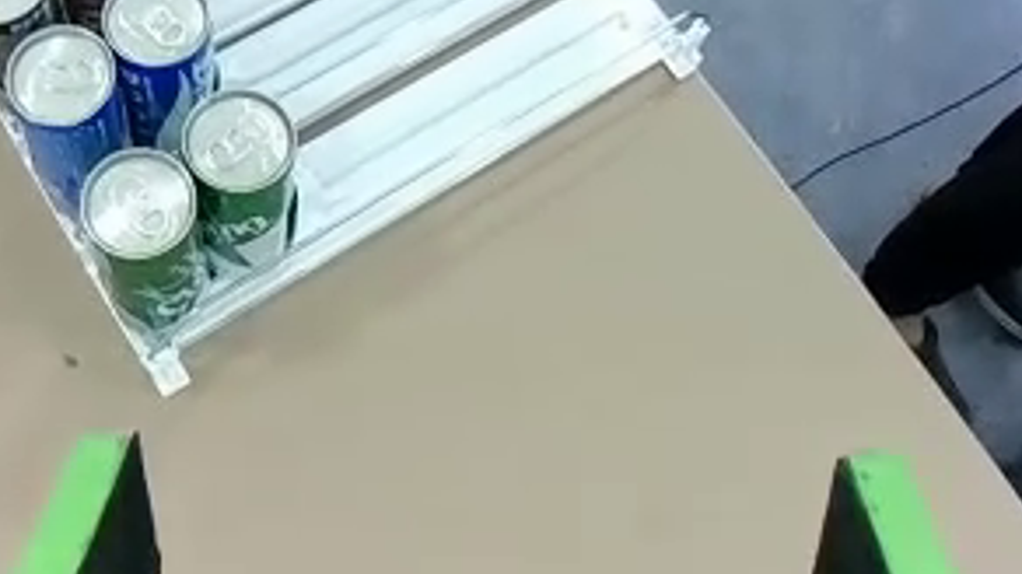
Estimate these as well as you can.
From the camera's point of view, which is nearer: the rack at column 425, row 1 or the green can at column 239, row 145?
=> green can
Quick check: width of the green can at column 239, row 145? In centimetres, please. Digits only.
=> 4.4
